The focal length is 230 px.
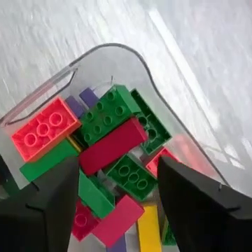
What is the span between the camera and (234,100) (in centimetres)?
29.6

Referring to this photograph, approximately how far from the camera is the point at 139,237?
0.28m

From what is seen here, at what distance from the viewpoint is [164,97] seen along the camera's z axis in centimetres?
28.9

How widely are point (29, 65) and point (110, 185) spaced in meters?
0.18

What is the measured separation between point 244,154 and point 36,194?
29.3 centimetres

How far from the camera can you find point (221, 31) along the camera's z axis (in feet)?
0.95

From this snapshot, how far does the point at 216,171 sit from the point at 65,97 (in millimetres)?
210

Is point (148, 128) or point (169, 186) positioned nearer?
point (169, 186)

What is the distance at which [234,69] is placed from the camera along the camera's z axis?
0.29 metres

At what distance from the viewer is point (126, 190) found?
0.837 feet

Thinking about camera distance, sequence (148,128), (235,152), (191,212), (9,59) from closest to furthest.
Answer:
(191,212)
(148,128)
(9,59)
(235,152)

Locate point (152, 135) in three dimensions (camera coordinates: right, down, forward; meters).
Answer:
(0.027, 0.011, 0.246)

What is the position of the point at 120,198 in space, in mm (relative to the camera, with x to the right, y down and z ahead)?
(-7, 83, 261)

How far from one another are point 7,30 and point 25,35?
24mm

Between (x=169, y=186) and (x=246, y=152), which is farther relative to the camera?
(x=246, y=152)

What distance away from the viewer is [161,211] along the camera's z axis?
287 mm

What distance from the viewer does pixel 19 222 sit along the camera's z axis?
4.4cm
